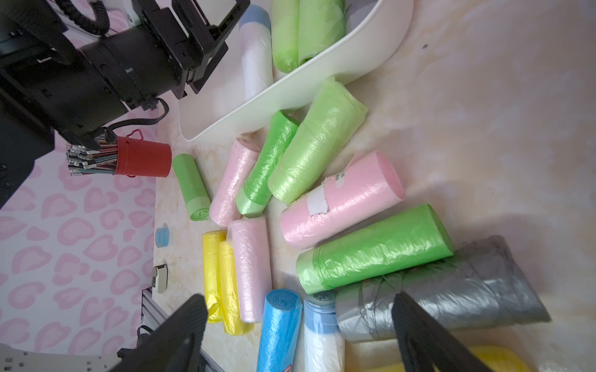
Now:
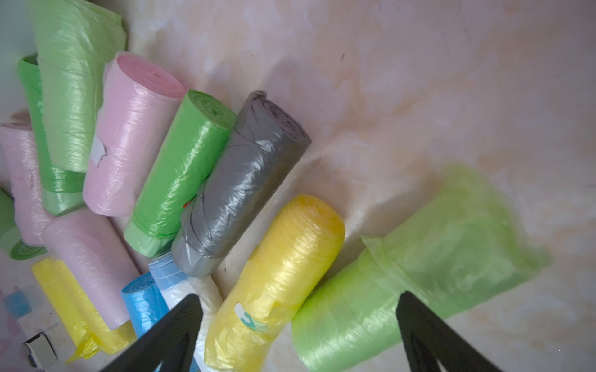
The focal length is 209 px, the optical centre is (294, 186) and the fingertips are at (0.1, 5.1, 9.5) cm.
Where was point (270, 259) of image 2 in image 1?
out of view
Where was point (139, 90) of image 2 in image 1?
[380, 184]
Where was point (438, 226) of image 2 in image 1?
out of view
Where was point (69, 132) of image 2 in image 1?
[289, 172]
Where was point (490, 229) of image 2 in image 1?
out of view
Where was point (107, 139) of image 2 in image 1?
[332, 203]
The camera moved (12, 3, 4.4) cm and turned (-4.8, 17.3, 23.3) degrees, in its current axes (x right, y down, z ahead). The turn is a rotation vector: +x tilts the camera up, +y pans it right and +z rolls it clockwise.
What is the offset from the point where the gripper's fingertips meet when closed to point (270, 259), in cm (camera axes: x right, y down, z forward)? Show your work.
Match in image 1: out of view, so can't triangulate
Depth by eye ≈ 13.6 cm
Right of the camera ≈ -1.6 cm
Down from the camera ≈ 4.4 cm
From the fingertips = (right, down, depth) − fingertips = (-1.6, 4.4, 13.6) − (0.1, 5.1, 9.5) = (-1.7, -0.7, 4.1) cm
If I closed now, would that point be between the fingertips? no
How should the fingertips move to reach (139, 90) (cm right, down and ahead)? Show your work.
Match in image 1: (380, 184)
Lens distortion: small
Corrected for the turn = (380, 184) rotated by (4.8, -17.3, -23.3) degrees = (304, 148)
Disparity in x = 304 − 139 = 165 px
Pixels from centre = 304 − 294 = 10 px
Depth = (focal length × move right − pixels from centre × move ahead) / disparity = (209 × 12 − 10 × 4.4) / 165 = (2508 − 44) / 165 = 2464 / 165 = 14.9 cm
Right of the camera ≈ -11.1 cm
Down from the camera ≈ -6.4 cm
From the fingertips = (right, down, depth) − fingertips = (-11.1, -6.4, 14.9) − (0.1, 5.1, 9.5) = (-11.2, -11.5, 5.4) cm
If I closed now, would that point be between the fingertips? no
